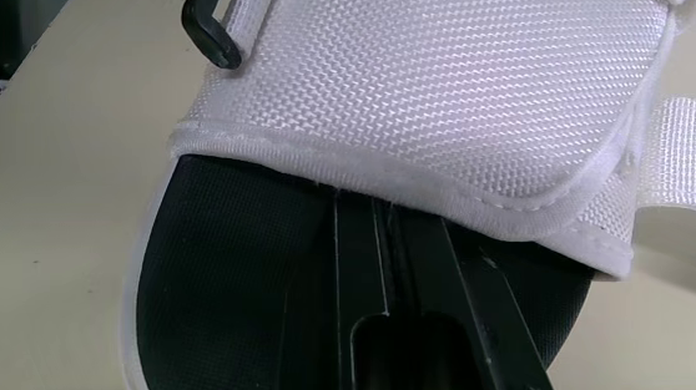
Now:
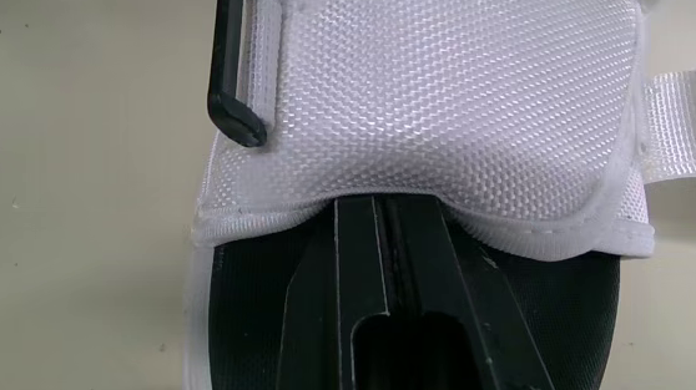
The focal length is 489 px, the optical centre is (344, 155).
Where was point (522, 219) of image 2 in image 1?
moved
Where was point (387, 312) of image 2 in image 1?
on the gripper
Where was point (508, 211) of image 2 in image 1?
moved
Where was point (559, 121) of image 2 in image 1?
moved
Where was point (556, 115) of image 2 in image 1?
moved
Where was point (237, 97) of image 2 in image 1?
on the gripper
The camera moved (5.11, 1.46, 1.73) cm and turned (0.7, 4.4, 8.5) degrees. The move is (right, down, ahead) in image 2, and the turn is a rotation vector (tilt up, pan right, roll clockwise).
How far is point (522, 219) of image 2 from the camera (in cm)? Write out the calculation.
Match in image 1: it moved, so can't triangulate
Estimated depth ≈ 8.3 cm
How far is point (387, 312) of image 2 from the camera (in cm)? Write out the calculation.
Match in image 1: it moves with the camera, so can't triangulate
Estimated depth ≈ 6.1 cm
